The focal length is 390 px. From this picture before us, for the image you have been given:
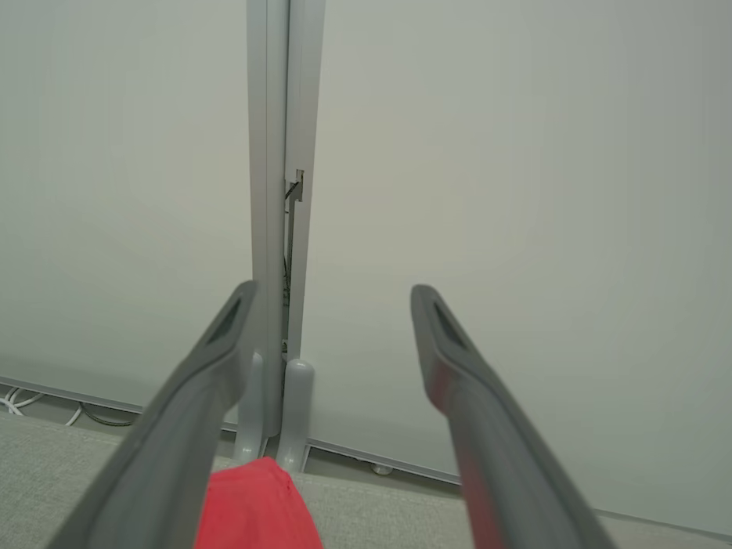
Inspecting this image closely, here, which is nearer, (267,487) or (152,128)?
(267,487)

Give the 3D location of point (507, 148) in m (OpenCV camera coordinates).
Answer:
(0.128, -0.115, 0.356)

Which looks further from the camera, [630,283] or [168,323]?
[168,323]

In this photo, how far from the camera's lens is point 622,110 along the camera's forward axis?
0.334m

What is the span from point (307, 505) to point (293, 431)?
0.313m

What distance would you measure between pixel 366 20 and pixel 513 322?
342mm

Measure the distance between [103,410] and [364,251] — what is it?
516 millimetres

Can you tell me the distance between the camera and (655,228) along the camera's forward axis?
0.383 m

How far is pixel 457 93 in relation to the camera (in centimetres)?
33.5

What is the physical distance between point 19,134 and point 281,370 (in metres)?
0.408

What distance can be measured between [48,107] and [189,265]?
21.3cm

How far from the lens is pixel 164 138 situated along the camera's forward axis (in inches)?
14.54

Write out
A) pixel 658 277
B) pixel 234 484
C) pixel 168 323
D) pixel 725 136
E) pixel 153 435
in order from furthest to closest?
pixel 168 323, pixel 658 277, pixel 725 136, pixel 234 484, pixel 153 435

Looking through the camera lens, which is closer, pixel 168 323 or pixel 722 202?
pixel 722 202

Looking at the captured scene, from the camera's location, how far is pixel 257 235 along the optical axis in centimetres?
42.1

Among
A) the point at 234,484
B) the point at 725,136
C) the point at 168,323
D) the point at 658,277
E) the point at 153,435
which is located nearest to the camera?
the point at 153,435

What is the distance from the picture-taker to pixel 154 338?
0.505m

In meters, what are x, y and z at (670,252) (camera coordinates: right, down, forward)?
(0.305, -0.022, 0.394)

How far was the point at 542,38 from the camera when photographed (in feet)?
1.022

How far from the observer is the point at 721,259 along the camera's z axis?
0.394 meters

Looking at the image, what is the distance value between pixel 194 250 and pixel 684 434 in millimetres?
674

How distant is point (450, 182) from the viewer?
0.374m

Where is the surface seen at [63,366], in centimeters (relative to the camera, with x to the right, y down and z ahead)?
(-46.6, 14.3, 54.8)
